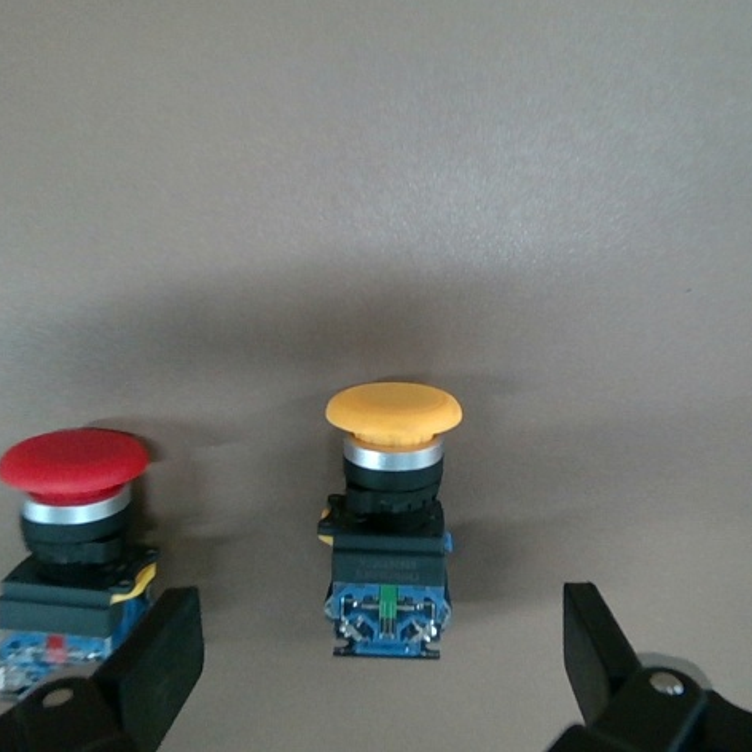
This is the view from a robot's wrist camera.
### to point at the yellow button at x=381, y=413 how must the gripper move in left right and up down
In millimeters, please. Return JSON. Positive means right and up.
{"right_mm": -1, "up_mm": 46}

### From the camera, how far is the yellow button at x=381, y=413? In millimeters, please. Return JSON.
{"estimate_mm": 175}

